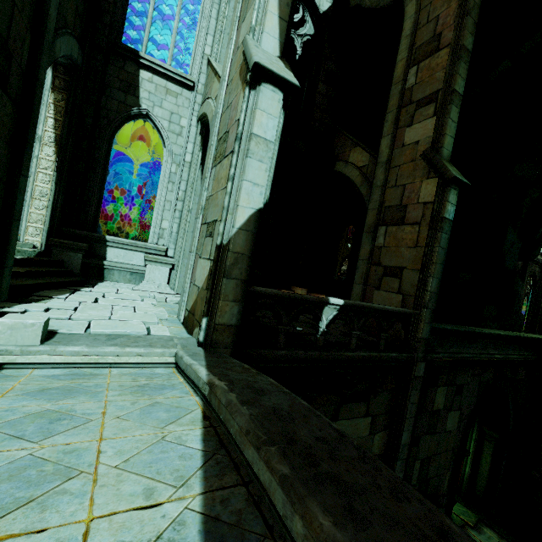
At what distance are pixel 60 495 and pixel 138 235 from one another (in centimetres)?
1719

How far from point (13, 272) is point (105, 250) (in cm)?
279

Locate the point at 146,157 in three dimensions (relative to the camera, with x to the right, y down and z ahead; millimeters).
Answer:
(-7656, -6981, 16609)

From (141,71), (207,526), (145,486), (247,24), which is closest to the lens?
(207,526)

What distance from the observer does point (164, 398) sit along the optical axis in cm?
309

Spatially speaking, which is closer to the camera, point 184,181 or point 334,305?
point 334,305

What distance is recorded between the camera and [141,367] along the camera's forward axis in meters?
4.34

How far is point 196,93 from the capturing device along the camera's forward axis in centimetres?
975

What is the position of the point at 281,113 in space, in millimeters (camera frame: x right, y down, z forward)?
(199, -2951, 5090)

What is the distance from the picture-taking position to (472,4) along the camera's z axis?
7.74 m

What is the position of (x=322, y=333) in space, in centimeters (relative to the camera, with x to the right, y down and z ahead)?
(116, 141, 613)

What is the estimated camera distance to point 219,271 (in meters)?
4.85

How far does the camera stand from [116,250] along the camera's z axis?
909 cm

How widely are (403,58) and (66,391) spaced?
12.7m

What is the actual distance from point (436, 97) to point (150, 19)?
975cm

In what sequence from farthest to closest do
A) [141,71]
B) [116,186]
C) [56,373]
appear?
1. [116,186]
2. [141,71]
3. [56,373]

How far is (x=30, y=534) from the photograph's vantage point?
1.33 m

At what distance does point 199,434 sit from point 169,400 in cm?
84

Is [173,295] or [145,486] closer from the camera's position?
[145,486]

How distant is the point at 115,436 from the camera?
2.21 meters

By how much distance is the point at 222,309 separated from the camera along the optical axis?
478 centimetres

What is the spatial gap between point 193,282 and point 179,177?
210 inches
